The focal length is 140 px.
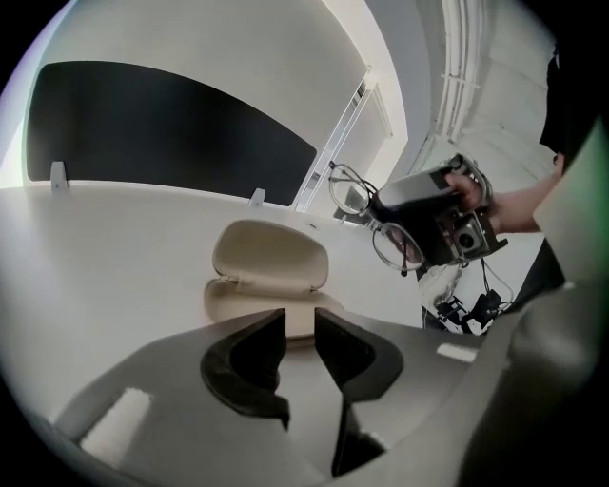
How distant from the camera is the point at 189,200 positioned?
278 millimetres

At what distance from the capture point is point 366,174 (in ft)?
4.498

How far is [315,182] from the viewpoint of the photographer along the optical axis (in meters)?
0.956

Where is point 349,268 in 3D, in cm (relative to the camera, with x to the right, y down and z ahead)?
(13.2, 7.9, 39.4)

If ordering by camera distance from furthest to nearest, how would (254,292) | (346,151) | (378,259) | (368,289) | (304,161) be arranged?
1. (346,151)
2. (378,259)
3. (304,161)
4. (368,289)
5. (254,292)

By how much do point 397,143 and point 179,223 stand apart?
74.04 inches

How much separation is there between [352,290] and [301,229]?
248 mm

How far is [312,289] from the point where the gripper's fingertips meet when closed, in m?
0.090

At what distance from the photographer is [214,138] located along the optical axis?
252 mm

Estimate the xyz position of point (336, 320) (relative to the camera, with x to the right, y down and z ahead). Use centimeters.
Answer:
(2.0, 4.8, 8.0)

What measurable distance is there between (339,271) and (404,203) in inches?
10.93

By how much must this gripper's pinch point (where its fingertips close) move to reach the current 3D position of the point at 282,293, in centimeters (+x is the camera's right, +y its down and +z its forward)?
(-3.5, 1.4, 6.7)

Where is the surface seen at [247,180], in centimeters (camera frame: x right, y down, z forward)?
(-15.8, -17.4, 37.8)

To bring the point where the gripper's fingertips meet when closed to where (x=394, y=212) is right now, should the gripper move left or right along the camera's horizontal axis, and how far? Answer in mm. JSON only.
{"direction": "right", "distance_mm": 62}

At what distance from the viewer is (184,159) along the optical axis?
0.237 m

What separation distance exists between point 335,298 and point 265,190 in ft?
1.231

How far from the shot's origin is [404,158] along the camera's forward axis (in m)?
1.405

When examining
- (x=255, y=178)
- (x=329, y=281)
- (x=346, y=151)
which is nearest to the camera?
(x=329, y=281)

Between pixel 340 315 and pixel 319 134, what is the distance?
0.844m

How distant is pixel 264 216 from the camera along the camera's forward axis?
407mm

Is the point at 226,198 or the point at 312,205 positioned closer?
the point at 226,198

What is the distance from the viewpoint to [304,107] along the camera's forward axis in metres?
0.509

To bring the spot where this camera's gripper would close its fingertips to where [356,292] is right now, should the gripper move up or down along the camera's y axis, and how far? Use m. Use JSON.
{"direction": "down", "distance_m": 0.062}

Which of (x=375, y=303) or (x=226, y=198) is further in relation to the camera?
(x=226, y=198)

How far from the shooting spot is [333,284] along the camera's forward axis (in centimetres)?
28.8

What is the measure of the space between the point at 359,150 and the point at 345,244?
0.936m

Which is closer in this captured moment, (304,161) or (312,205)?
(304,161)
